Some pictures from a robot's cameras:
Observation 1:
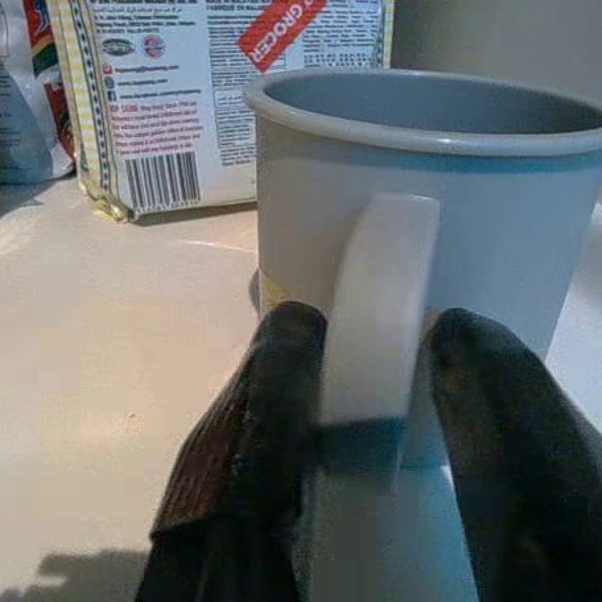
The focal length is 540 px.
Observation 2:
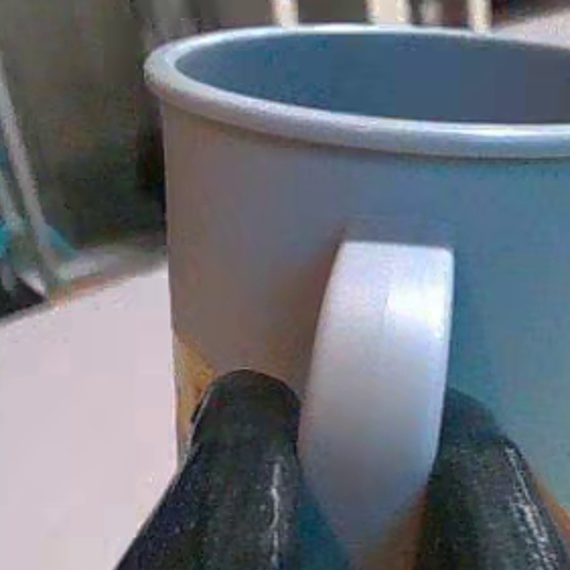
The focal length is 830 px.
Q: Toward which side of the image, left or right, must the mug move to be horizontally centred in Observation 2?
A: left
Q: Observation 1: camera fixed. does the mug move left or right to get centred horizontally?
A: left
